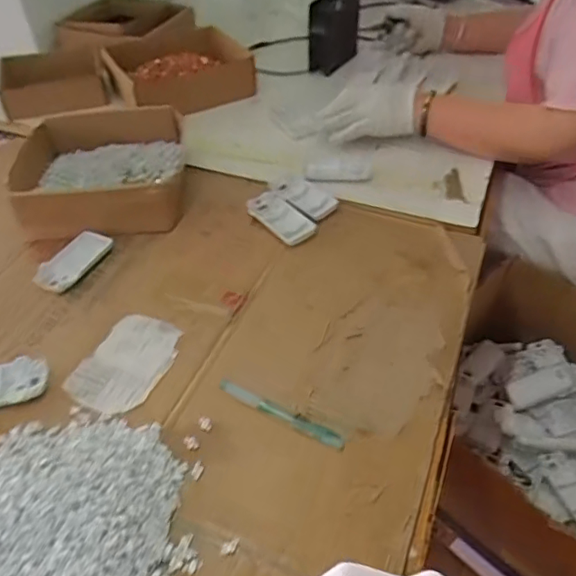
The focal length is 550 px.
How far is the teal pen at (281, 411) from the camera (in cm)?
51.0
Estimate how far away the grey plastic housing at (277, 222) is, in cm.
70.8
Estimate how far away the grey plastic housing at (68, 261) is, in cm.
65.6
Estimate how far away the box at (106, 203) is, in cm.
74.2
